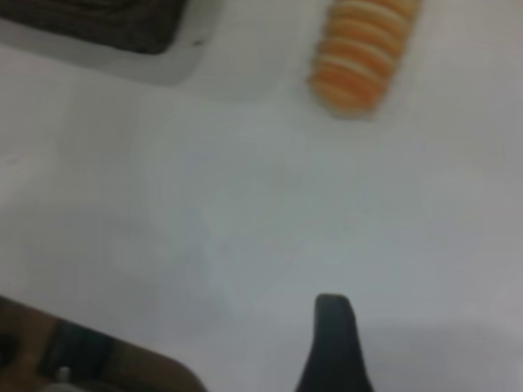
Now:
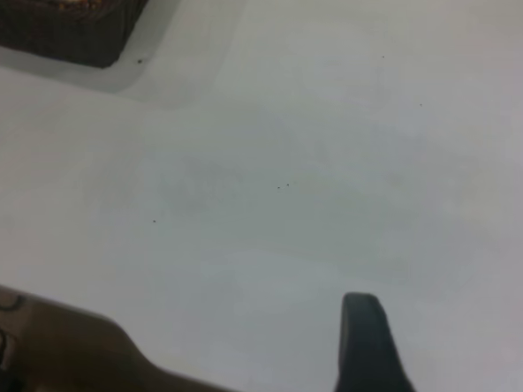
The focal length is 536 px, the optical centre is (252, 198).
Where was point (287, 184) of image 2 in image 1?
[372, 205]
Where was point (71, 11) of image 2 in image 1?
[104, 12]
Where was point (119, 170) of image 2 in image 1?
[177, 187]
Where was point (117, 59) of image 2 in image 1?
[171, 42]
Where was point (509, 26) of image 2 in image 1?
out of view
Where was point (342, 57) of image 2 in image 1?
[450, 23]
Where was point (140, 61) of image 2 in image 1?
[197, 43]
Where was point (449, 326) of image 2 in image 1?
out of view
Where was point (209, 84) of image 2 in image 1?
[278, 70]
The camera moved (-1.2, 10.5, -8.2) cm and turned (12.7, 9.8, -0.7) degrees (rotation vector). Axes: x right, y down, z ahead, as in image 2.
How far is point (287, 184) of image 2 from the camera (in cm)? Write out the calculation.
Match in image 1: (372, 205)
Lens distortion: small
With the camera's turn undone = (372, 205) rotated by (-12.7, -9.8, 0.7) degrees = (279, 326)
Parallax in y = 326 − 184 = 142 px
Pixels from centre = 326 − 198 = 128 px
Depth = (focal length × move down − pixels from centre × move ahead) ÷ parallax = (536 × 10.5 − 128 × (-8.2)) ÷ 142 = (5628 − (-1049.6)) ÷ 142 = 6677.6 ÷ 142 = 47.0 cm
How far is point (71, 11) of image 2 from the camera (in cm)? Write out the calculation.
Match in image 1: (104, 12)
Lens distortion: small
With the camera's turn undone = (104, 12) rotated by (-12.7, -9.8, 0.7) degrees = (12, 128)
Parallax in y = 128 − 11 = 117 px
Pixels from centre = 128 − 198 = -70 px
Depth = (focal length × move down − pixels from centre × move ahead) ÷ parallax = (536 × 10.5 − (-70) × (-8.2)) ÷ 117 = (5628 − 574) ÷ 117 = 5054 ÷ 117 = 43.2 cm
